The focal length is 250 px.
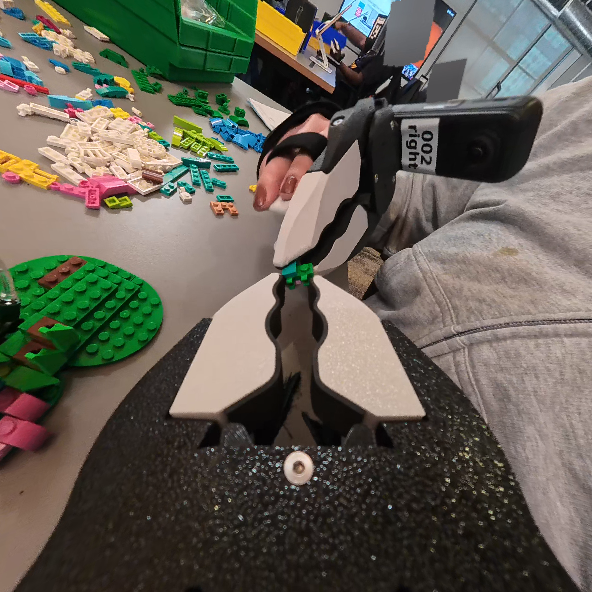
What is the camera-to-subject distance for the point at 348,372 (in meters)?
0.074

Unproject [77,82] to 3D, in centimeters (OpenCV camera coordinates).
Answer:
(-23.4, -22.9, 26.7)

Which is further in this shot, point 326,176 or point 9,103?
point 9,103

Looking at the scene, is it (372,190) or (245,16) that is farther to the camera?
(245,16)

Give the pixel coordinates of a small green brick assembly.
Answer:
(298, 273)

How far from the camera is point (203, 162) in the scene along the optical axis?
10.75 inches

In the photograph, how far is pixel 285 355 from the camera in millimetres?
183

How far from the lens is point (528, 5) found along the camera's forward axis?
12.950ft

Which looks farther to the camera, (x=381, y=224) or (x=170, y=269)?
(x=381, y=224)

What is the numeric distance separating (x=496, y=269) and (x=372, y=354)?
0.149 metres

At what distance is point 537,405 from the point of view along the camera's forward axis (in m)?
0.120

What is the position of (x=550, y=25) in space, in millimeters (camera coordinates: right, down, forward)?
(4091, -4349, 3992)

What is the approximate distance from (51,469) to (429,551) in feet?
0.453

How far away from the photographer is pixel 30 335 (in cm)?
10.0

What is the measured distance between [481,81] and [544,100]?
653.1 centimetres

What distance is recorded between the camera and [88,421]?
11.4 cm

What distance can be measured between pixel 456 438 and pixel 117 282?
17.7 cm

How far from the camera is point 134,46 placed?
354 millimetres
